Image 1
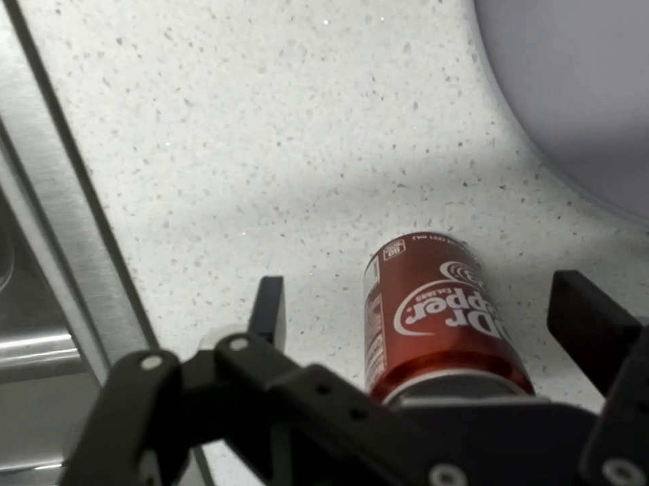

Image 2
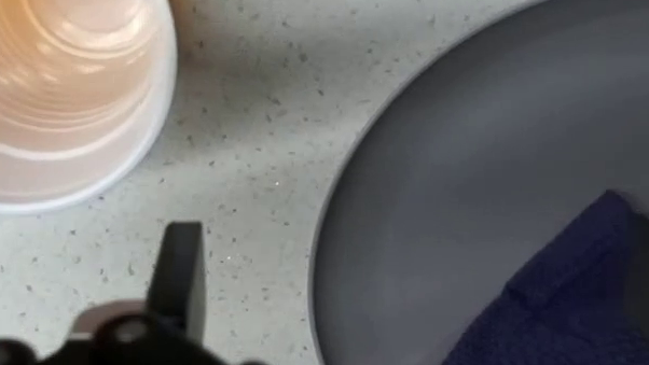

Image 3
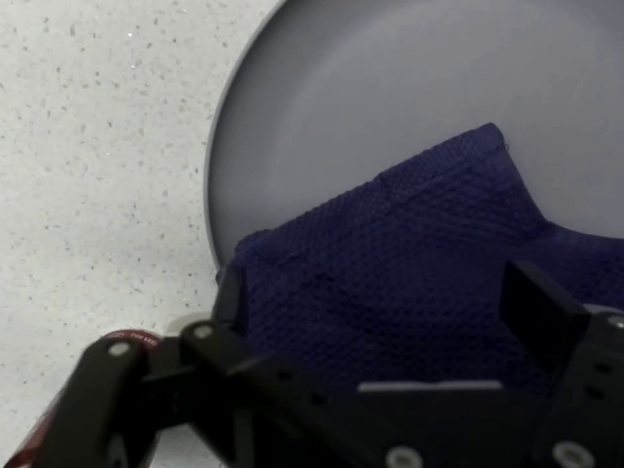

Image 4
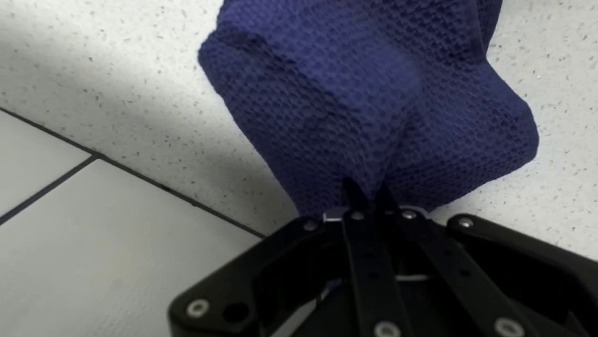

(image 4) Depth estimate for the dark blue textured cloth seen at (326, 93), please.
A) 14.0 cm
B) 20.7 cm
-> A
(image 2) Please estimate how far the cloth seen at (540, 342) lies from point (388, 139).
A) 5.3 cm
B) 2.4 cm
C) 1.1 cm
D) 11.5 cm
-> D
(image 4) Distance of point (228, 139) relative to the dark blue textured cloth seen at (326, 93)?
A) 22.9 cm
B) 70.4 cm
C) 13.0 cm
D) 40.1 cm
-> C
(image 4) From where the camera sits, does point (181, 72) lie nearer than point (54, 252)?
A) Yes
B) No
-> B
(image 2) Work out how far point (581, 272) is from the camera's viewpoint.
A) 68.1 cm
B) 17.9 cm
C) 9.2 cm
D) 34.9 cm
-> D
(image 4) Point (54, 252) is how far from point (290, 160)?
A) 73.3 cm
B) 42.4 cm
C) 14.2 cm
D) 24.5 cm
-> C
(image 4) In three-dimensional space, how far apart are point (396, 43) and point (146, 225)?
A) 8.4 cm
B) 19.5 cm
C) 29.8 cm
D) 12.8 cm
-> B
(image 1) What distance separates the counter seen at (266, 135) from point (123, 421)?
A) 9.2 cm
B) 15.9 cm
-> B
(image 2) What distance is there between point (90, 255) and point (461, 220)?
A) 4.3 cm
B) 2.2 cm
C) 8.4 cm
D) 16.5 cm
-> D
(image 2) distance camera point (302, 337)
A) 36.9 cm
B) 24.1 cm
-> A
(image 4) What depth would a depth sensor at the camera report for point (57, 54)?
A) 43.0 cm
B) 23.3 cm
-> B
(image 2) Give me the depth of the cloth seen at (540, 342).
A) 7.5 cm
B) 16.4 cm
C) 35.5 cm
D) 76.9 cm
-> C
